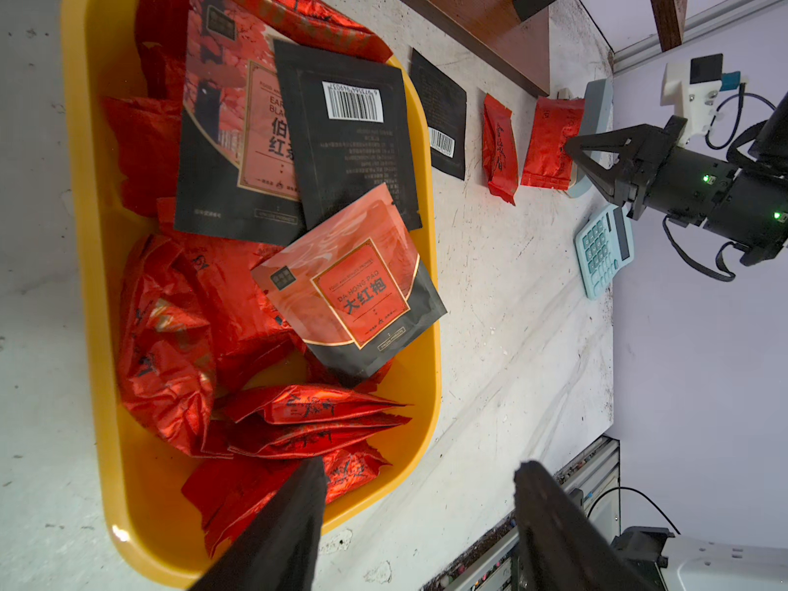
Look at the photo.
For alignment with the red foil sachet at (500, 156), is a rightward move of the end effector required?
yes
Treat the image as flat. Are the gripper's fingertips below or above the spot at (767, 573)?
above
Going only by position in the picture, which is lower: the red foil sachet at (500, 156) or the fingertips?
the fingertips
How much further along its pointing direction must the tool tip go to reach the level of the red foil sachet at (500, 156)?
31.2 cm
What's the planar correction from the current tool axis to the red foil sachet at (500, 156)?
right 7.9 cm, then up 4.8 cm
